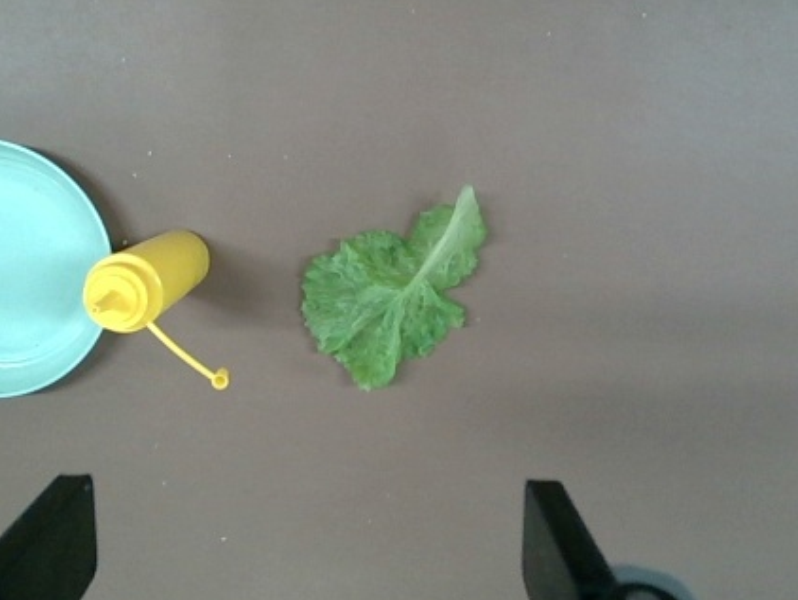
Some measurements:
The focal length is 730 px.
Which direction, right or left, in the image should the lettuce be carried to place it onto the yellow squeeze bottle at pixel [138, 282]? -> left
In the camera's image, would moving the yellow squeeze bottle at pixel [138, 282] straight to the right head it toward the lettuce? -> yes
